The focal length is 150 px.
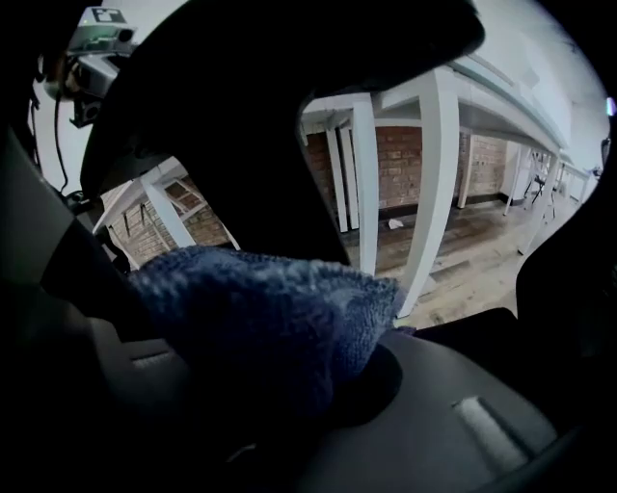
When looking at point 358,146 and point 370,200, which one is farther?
point 370,200

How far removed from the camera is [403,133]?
0.751 meters

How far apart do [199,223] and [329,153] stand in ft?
3.861

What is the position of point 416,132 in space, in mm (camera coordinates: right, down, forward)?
(752, -805, 735)

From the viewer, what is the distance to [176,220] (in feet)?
1.576

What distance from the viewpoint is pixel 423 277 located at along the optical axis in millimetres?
363

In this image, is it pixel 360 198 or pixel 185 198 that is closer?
pixel 360 198

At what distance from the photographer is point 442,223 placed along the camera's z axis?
0.258 metres

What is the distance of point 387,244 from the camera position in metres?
0.885

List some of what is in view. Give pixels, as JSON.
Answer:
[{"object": "blue cloth", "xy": [259, 317]}]

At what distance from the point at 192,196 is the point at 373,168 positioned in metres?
1.265

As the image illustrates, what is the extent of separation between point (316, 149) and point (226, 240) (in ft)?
3.389

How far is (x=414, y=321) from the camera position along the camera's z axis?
47.7cm

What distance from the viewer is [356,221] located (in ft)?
3.450

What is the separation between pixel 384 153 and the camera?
842 mm

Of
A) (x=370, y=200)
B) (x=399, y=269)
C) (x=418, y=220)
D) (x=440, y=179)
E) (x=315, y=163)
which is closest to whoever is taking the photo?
(x=440, y=179)

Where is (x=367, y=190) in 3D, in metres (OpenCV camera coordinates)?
(0.174, -0.170, 0.411)

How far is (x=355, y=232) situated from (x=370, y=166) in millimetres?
736
